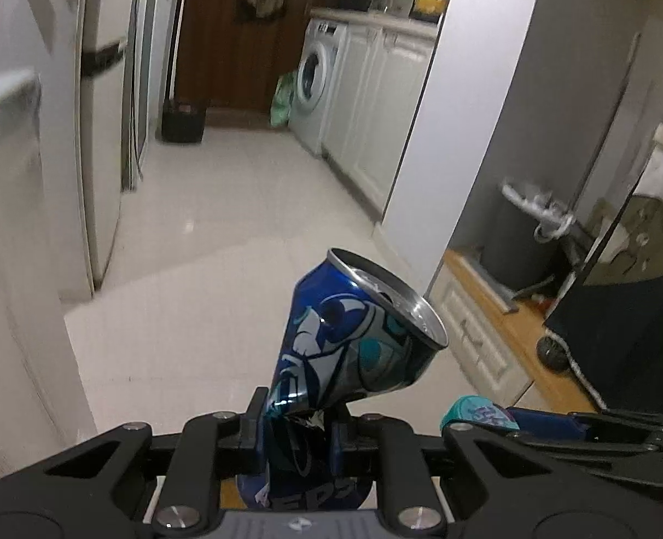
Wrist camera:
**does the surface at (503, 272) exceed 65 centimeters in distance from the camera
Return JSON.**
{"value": true}

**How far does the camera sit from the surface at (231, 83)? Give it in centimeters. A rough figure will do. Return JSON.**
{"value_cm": 273}

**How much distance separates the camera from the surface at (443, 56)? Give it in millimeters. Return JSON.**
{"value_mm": 1261}

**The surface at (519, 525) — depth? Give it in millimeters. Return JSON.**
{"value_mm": 52}

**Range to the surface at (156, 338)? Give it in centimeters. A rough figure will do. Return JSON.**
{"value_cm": 103}

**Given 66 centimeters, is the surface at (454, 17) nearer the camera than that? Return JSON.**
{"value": false}

